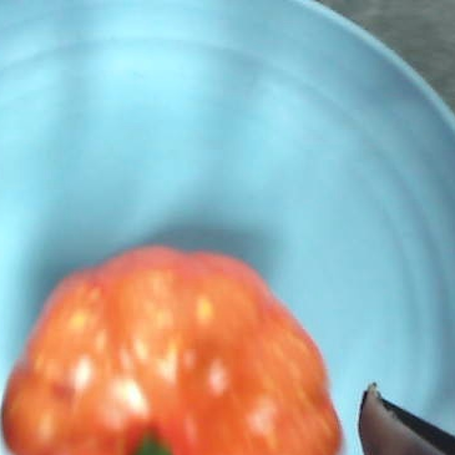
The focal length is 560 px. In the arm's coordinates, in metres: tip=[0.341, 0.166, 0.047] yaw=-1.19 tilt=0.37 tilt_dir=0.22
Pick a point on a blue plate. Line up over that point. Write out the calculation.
Blue plate: at (18, 142)
Spot straight below the gripper: (172, 406)
Error right in the picture ~ -0.043 m
Error up in the picture ~ 0.069 m
Picture right, in the arm's axes = (cos(yaw), sin(yaw)) = (cos(-1.19), sin(-1.19)) = (0.372, -0.928)
Picture up, in the arm's axes = (-sin(yaw), cos(yaw)) = (0.928, 0.372)
Move = error right * picture right + error up * picture up = -0.043 * (0.372, -0.928) + 0.069 * (0.928, 0.372) = (0.048, 0.066) m
Target = tip + move = (0.341, 0.166) + (0.048, 0.066) = (0.389, 0.232) m
Distance to move = sqrt(0.048**2 + 0.066**2) = 0.082 m
Already lined up (within 0.02 m)? 0.082 >= 0.02, so no
